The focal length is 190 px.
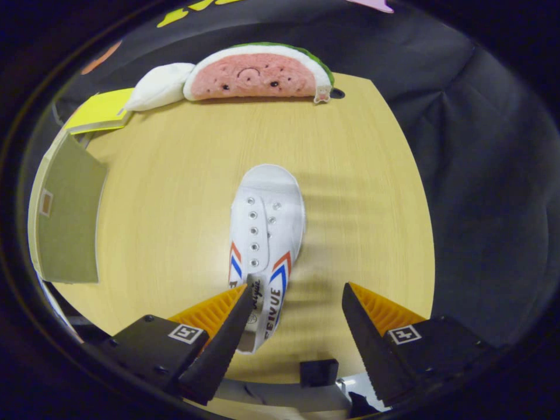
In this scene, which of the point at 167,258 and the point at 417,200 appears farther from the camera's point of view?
the point at 417,200

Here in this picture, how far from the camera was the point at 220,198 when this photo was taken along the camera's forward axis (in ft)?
0.813

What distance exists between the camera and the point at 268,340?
6.68 inches

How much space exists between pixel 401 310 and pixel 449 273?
1.370 ft

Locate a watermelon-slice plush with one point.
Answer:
[258,73]

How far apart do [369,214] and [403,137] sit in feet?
0.741

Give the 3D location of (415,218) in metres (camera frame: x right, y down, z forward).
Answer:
(0.212, 0.014, 0.240)

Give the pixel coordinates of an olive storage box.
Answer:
(66, 215)

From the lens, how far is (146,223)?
228 mm

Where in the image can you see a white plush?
(160, 86)

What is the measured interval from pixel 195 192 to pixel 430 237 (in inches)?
14.75

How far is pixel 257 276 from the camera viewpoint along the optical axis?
0.561 ft

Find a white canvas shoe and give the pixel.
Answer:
(266,224)

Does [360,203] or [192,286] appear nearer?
[192,286]

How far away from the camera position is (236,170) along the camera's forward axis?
26.5 centimetres

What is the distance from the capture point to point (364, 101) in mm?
336

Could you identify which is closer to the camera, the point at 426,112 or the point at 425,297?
the point at 425,297

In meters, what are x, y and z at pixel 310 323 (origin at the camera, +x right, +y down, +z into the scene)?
(0.032, 0.154, 0.182)

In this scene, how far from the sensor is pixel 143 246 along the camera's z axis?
21.3 cm

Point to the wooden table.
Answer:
(177,175)

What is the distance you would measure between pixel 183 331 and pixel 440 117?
861 mm

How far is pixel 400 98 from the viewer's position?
1.636ft
